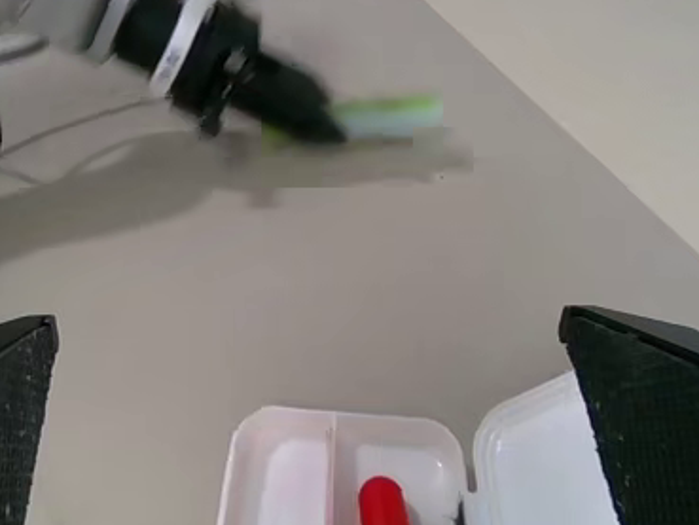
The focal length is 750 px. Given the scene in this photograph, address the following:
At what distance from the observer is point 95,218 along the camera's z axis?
1.277ft

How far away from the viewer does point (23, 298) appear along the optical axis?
344 mm

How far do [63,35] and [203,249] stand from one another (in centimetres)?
12.5

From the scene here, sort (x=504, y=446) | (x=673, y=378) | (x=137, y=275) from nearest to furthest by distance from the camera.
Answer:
1. (x=673, y=378)
2. (x=504, y=446)
3. (x=137, y=275)

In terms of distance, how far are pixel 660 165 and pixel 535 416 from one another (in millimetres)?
263

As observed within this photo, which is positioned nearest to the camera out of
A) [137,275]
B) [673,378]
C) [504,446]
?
[673,378]

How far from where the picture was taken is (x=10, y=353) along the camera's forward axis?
8.1 cm

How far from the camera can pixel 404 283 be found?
1.180ft

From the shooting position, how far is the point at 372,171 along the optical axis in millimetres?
431

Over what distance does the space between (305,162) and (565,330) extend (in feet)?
1.11

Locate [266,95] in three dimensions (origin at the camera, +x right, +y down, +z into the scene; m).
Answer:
(-0.045, -0.089, 0.398)

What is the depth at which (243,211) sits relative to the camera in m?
0.40

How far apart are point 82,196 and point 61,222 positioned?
0.02 m

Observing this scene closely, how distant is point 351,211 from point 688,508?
33.0cm

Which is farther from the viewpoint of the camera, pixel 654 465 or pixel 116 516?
pixel 116 516

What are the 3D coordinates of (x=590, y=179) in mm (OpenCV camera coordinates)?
(134, -47, 441)

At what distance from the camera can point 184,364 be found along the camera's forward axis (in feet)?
1.04

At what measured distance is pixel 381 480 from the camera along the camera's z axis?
26.4 cm

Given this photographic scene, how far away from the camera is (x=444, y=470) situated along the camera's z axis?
0.28m

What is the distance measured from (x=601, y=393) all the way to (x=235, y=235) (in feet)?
1.00

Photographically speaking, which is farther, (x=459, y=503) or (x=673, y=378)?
(x=459, y=503)

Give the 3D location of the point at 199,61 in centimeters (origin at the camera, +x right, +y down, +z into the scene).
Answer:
(-7.5, -10.1, 37.0)

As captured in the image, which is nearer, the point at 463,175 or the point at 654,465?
the point at 654,465
